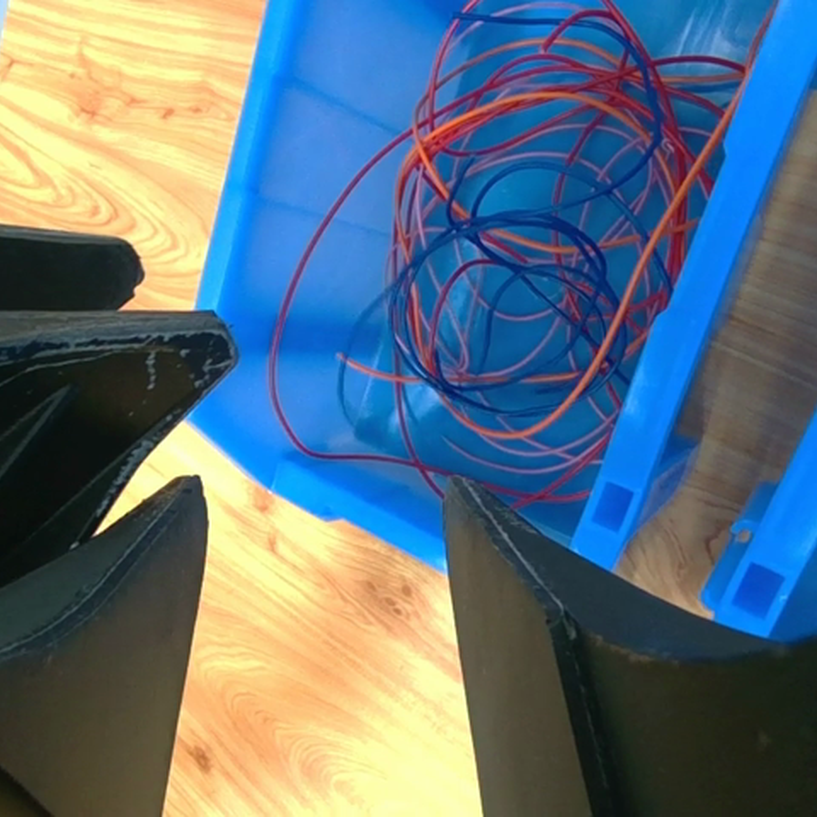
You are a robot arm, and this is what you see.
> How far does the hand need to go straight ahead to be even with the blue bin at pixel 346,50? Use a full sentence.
Along the gripper's pointing direction, the blue bin at pixel 346,50 lies ahead of the fingertips by 0.164 m.
